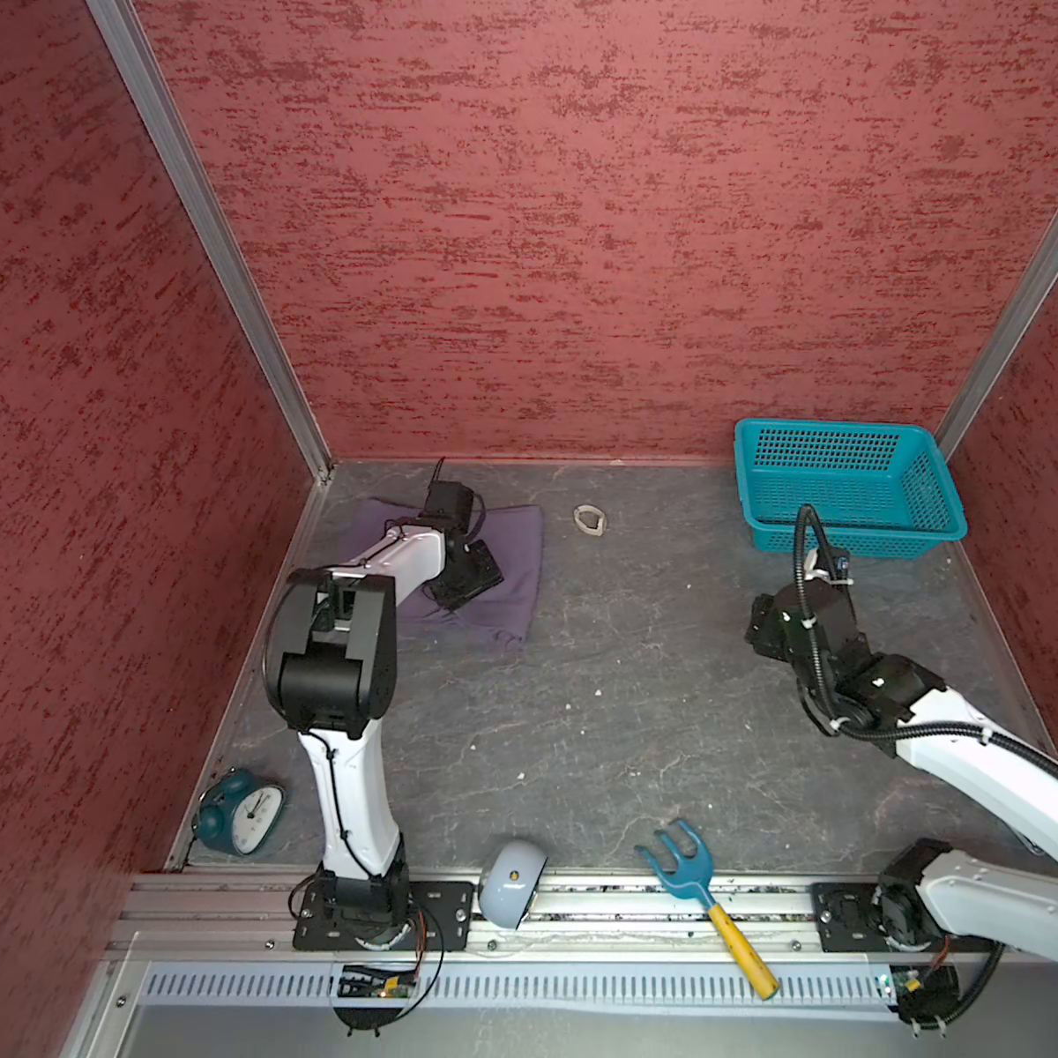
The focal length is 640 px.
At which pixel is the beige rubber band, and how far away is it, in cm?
(598, 531), 111.7 cm
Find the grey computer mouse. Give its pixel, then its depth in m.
(510, 880), 0.696 m
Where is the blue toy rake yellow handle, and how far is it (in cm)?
(693, 875), 76.7 cm
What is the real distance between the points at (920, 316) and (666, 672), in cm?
69.7
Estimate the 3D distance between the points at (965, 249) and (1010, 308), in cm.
13.6
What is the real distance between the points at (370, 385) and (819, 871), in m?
1.019
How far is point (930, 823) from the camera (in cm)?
83.2
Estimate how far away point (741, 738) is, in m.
0.902
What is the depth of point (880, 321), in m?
1.032
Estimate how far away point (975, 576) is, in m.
1.143
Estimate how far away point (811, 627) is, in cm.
60.8
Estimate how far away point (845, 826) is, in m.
0.832
